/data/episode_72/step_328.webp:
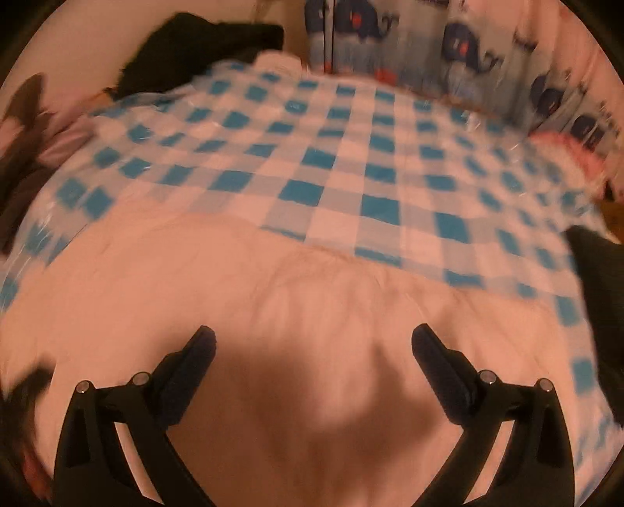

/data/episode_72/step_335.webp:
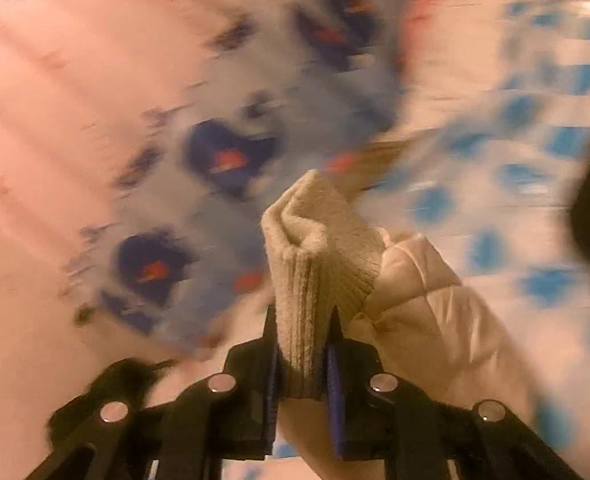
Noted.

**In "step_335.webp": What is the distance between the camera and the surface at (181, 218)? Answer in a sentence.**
Along the camera's viewing axis, the surface at (181, 218) is 0.865 meters out.

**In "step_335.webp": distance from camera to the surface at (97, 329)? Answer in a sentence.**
From where the picture was taken, the surface at (97, 329) is about 1.068 meters away.

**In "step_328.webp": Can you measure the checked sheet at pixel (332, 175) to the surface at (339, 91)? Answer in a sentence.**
The checked sheet at pixel (332, 175) and the surface at (339, 91) are 0.363 meters apart.

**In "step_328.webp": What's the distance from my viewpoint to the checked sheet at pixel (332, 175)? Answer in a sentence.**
From where the picture was taken, the checked sheet at pixel (332, 175) is about 0.358 meters away.

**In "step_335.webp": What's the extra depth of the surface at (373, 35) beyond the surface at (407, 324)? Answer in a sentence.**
The depth offset of the surface at (373, 35) relative to the surface at (407, 324) is 0.634 meters.

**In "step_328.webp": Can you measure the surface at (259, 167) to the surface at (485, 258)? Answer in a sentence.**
A string stretched from the surface at (259, 167) to the surface at (485, 258) would measure 0.365 meters.

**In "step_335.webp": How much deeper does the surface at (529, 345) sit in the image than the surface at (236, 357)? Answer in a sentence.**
Along the viewing axis, the surface at (529, 345) lies beyond the surface at (236, 357) by 0.160 meters.

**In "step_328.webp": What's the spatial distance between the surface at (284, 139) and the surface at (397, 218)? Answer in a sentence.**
Measured in 3D, the distance from the surface at (284, 139) to the surface at (397, 218) is 0.273 meters.

